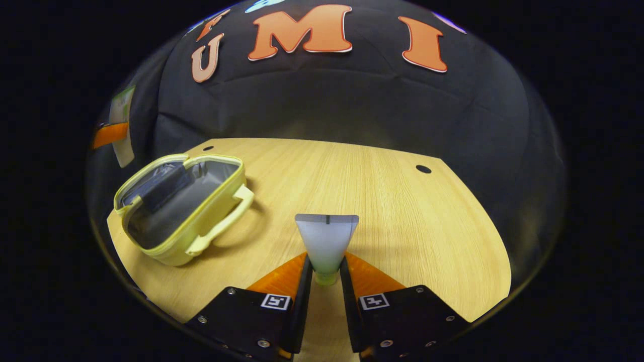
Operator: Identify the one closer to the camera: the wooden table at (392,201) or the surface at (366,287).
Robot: the surface at (366,287)
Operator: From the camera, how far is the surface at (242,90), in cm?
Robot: 44.2 cm
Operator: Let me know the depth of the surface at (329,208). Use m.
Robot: 0.294 m
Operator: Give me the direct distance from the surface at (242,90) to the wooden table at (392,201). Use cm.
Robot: 63.7 cm
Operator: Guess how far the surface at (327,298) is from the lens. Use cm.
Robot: 14.4 cm
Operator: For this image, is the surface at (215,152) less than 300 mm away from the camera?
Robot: nope
